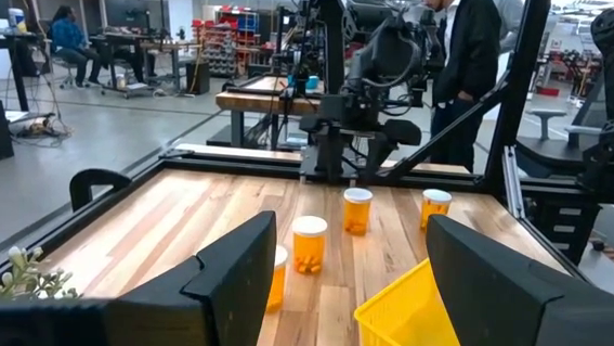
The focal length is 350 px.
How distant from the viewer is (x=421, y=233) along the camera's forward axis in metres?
0.57

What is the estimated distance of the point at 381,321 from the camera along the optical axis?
35.3cm

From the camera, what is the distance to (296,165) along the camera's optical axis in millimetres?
806

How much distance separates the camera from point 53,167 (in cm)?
290.4

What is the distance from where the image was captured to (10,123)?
3487mm

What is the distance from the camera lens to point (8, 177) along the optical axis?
2.71 metres

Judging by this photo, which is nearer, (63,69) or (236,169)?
(236,169)

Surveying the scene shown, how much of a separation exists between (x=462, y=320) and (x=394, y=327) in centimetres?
32.1

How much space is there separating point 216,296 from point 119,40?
5347 millimetres

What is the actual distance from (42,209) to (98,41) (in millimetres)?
3135

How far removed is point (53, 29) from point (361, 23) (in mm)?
5128

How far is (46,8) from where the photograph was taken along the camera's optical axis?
4.24 m

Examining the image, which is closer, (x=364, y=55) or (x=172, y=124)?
(x=364, y=55)

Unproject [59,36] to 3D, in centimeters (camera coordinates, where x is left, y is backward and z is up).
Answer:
(299.8, -435.6, 165.4)

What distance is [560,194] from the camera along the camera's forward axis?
0.70 m

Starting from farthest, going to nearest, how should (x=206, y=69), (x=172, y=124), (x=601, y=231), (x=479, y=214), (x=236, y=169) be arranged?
(x=206, y=69), (x=172, y=124), (x=601, y=231), (x=236, y=169), (x=479, y=214)

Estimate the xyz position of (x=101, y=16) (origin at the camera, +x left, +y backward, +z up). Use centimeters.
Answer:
(260.9, -454.3, 198.3)

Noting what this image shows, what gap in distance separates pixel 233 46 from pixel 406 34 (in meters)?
4.32

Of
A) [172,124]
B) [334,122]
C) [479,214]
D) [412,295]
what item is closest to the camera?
[412,295]

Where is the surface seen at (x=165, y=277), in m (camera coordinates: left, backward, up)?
(0.026, -0.067, -0.019)

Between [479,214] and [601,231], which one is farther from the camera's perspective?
[601,231]

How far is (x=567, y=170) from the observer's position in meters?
1.68

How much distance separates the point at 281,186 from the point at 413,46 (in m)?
0.39
